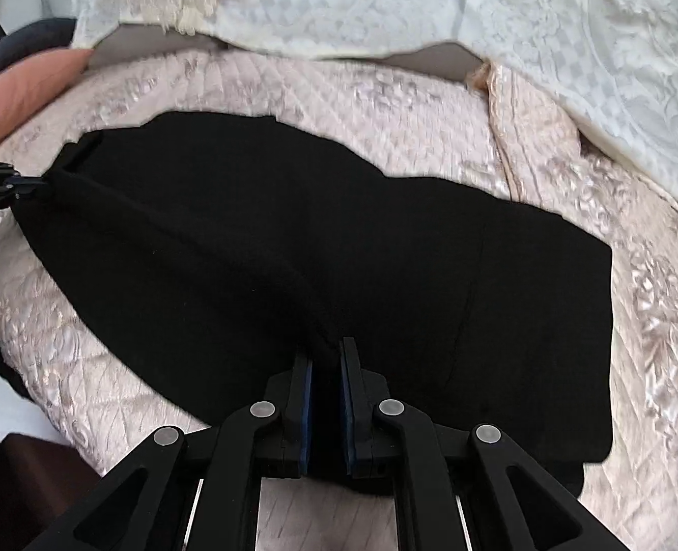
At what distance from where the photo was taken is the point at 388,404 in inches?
3.12

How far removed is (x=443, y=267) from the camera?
153 mm

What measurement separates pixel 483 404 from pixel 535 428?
0.031m

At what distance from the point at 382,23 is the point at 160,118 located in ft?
1.179

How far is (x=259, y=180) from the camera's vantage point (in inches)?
7.57

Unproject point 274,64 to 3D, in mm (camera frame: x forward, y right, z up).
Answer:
(419, -101, 341)

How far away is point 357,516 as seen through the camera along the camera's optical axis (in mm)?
114

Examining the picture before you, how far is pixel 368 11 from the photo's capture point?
0.360 metres

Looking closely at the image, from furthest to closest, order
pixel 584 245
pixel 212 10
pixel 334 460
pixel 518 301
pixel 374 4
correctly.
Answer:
1. pixel 212 10
2. pixel 374 4
3. pixel 584 245
4. pixel 518 301
5. pixel 334 460

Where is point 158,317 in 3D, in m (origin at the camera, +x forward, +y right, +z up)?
(0.141, -0.092, -0.022)

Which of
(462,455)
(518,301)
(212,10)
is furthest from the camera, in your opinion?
(212,10)

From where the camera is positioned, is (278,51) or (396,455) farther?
(278,51)

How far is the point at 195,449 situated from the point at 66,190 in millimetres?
244

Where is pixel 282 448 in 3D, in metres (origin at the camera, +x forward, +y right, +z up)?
(0.067, -0.013, -0.042)

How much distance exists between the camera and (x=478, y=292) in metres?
0.144

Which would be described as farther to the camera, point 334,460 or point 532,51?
point 532,51

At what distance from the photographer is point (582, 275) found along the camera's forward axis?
147 millimetres

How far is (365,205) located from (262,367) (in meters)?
0.107

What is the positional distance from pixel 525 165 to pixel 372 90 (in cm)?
21.3

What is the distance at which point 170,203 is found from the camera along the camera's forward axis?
0.603ft

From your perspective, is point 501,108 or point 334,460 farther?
point 501,108

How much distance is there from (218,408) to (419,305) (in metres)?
0.105

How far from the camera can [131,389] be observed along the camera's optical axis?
141 mm
